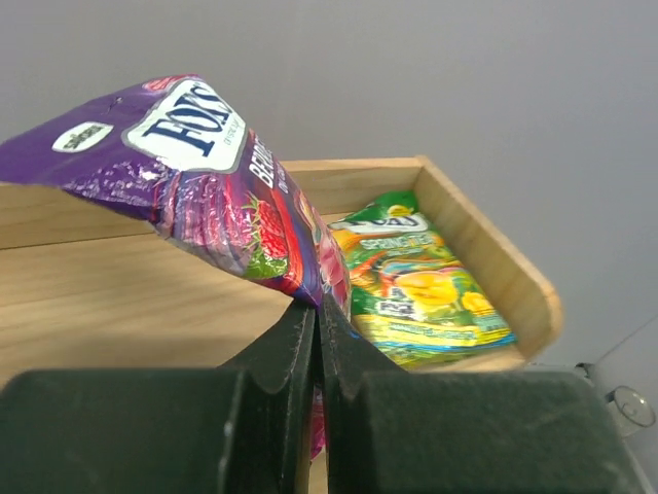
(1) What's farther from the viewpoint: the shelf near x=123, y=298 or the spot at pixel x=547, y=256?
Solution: The spot at pixel x=547, y=256.
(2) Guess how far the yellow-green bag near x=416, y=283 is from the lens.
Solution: About 0.292 m.
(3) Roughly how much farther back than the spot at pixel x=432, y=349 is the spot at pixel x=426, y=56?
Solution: About 0.178 m.
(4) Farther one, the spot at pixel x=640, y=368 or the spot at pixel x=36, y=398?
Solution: The spot at pixel x=640, y=368.
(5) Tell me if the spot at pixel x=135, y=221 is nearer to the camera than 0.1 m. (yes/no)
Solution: No.
